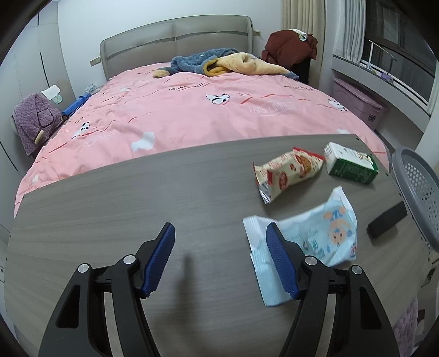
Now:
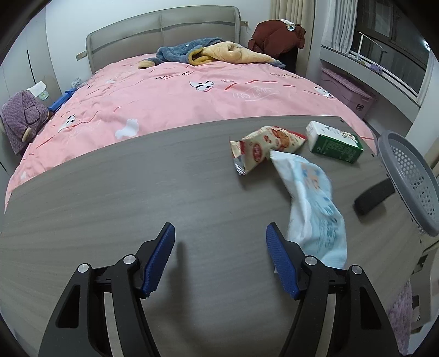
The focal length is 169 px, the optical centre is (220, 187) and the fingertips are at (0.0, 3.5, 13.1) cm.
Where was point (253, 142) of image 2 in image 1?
[280, 172]
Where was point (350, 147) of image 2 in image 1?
[366, 170]
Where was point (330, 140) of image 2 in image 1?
[348, 163]
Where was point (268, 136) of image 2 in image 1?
[293, 164]
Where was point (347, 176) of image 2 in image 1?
[362, 198]
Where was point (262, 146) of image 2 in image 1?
[287, 175]
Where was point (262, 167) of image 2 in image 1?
[284, 192]
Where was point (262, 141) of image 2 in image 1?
[288, 169]
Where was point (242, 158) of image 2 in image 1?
[268, 187]
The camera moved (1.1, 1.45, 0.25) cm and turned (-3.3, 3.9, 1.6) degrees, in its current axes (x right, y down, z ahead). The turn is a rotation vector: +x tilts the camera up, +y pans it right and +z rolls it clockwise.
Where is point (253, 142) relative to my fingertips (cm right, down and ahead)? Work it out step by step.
In image 1: (280, 172)
Lens distortion: small
Without the rotation = (280, 172) rotated by (3.3, -3.9, -1.6) degrees = (267, 161)
Disparity in y = 161 − 142 = 19 px
Pixels from centre = 161 − 187 = -26 px
Depth = (focal length × move down − pixels from centre × move ahead) / disparity = (169 × 1.45 − (-26) × 0.25) / 19 = (245.05 − (-6.5)) / 19 = 251.55 / 19 = 13.2 cm
Right of the camera ≈ 2.7 cm
Down from the camera ≈ -3.7 cm
From the fingertips = (right, down, depth) − fingertips = (2.7, -3.7, 13.2) − (0.0, 3.5, 13.1) = (2.7, -7.2, 0.1) cm
If I closed now, would that point be between the fingertips? no
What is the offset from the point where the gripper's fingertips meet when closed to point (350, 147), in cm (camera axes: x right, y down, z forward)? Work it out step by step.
In image 1: (366, 170)
Lens distortion: too large to triangulate
Depth by eye ≈ 16.9 cm
Right of the camera ≈ 17.2 cm
Down from the camera ≈ -5.3 cm
From the fingertips = (right, down, depth) − fingertips = (17.2, -5.3, 16.9) − (0.0, 3.5, 13.1) = (17.2, -8.8, 3.8) cm
If I closed now, would that point be between the fingertips? no
